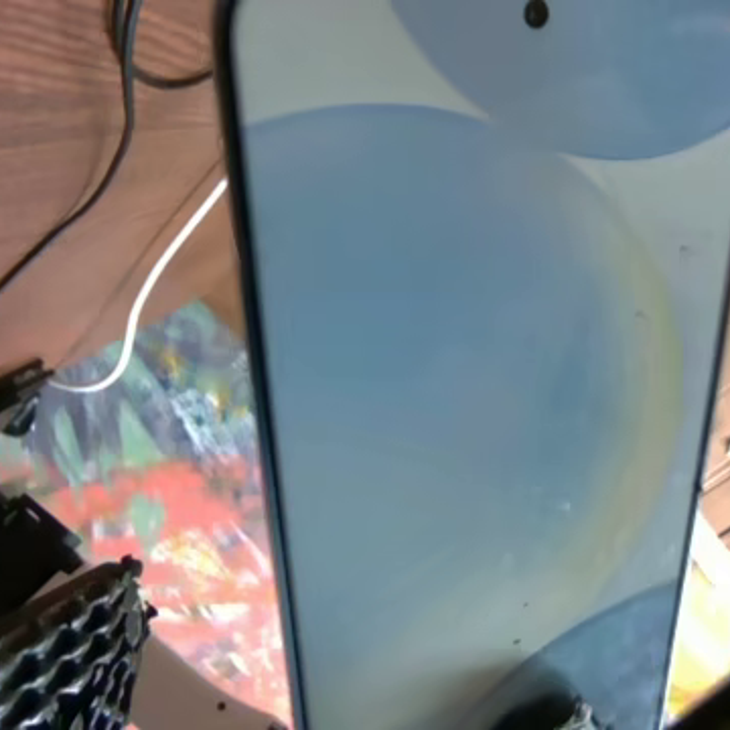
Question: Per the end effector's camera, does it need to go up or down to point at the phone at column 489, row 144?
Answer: Up

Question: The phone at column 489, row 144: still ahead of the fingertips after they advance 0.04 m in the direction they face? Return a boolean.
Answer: False

